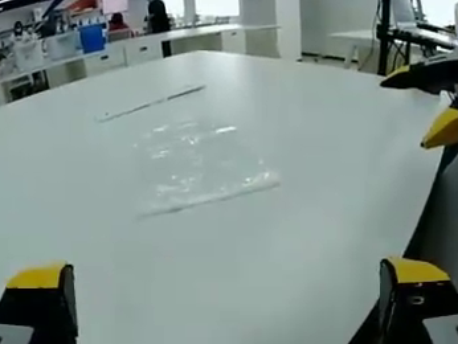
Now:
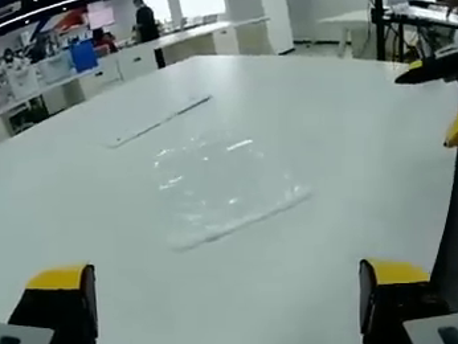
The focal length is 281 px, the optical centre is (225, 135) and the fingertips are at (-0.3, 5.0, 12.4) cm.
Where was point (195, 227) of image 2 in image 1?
[162, 198]
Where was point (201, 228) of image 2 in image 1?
[168, 199]
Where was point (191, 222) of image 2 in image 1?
[160, 194]
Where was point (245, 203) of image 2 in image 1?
[216, 181]
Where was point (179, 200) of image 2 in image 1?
[153, 173]
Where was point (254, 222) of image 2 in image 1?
[220, 200]
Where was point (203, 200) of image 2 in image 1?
[174, 175]
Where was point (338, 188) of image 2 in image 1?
[310, 179]
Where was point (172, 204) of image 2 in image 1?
[146, 176]
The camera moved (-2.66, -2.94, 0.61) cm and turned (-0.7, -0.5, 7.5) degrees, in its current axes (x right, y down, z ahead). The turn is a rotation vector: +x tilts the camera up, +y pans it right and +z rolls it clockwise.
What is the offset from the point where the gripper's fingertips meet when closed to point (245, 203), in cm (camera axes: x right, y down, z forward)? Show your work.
Same point in image 1: (216, 181)
Lens distortion: small
Without the rotation = (216, 181) rotated by (0.7, 0.5, -7.5) degrees = (224, 178)
Parallax in y = 178 - 203 = -25 px
Pixels from centre = 178 - 135 = 43 px
Depth = (focal length × move down - pixels from centre × move ahead) / parallax = (281 × (-2.94) - 43 × 0.61) / (-25) = (-826.14 - 26.23) / (-25) = -852.37 / (-25) = 34.1 cm
Right of the camera ≈ 2.5 cm
Down from the camera ≈ 8.4 cm
From the fingertips = (right, down, depth) - fingertips = (2.5, 8.4, 34.1) - (-0.3, 5.0, 12.4) = (2.8, 3.4, 21.7) cm
Between the fingers? no
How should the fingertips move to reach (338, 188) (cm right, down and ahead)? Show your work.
Same point in image 1: (310, 179)
Lens distortion: too large to triangulate
Depth by eye ≈ 32.8 cm
Right of the camera ≈ 14.2 cm
Down from the camera ≈ 6.7 cm
From the fingertips = (right, down, depth) - fingertips = (14.2, 6.7, 32.8) - (-0.3, 5.0, 12.4) = (14.5, 1.7, 20.4) cm
Between the fingers? no
